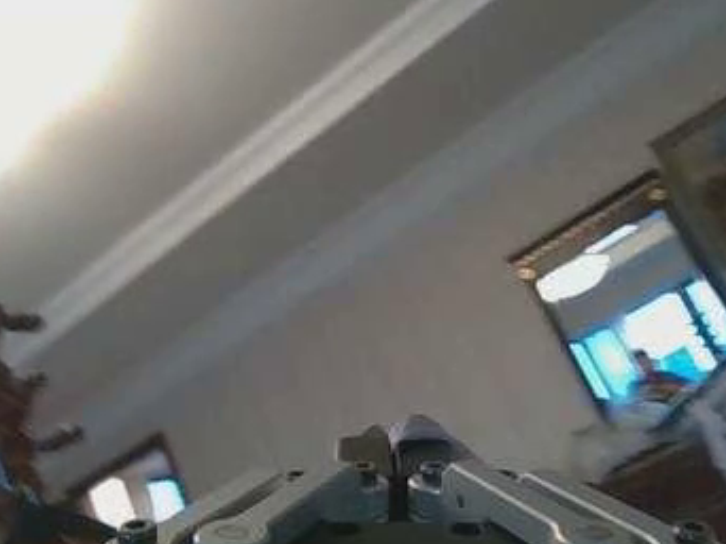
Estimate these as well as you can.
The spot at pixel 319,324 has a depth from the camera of 4.347 m.
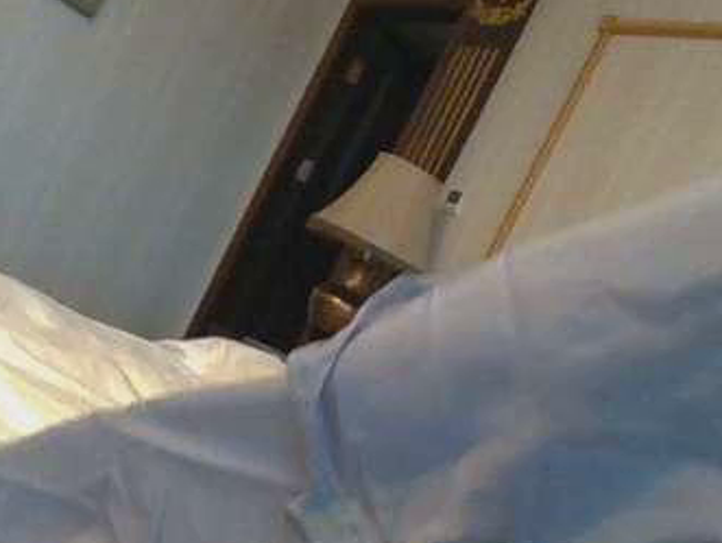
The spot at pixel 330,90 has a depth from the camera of 3.941 m.
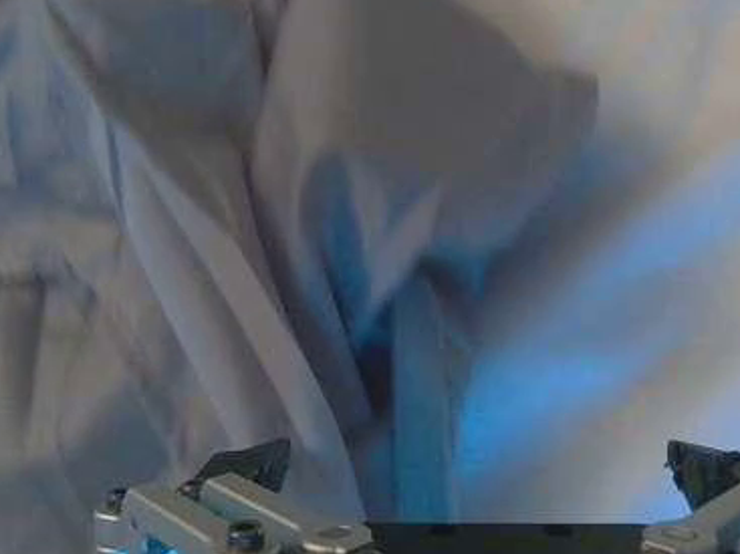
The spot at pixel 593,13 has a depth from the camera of 0.364 m.
